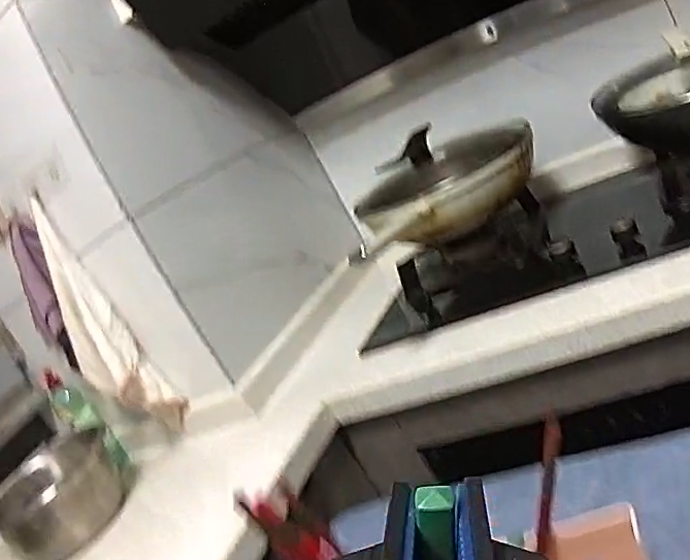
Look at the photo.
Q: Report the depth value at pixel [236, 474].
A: 82.0 centimetres
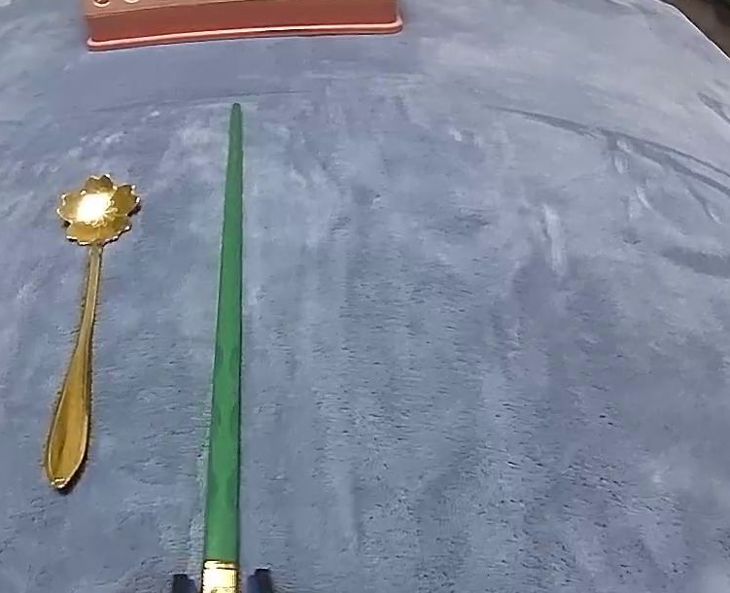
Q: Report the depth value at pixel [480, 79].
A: 29.1 centimetres
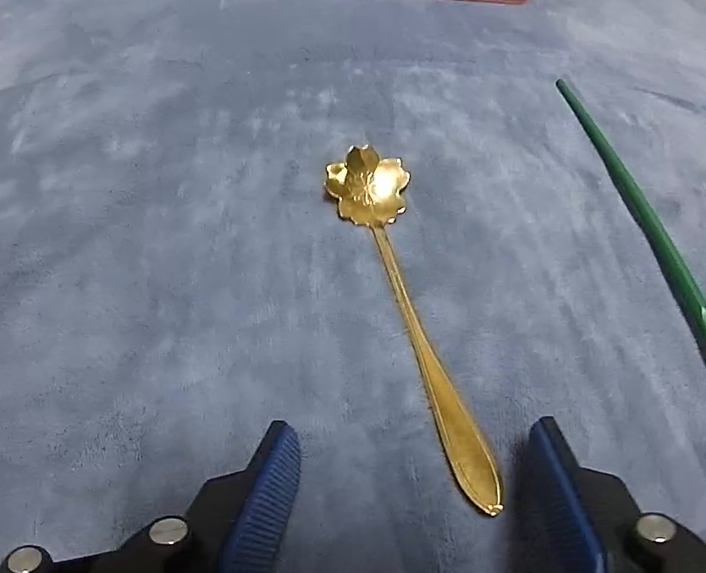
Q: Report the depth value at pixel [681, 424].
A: 13.0 centimetres
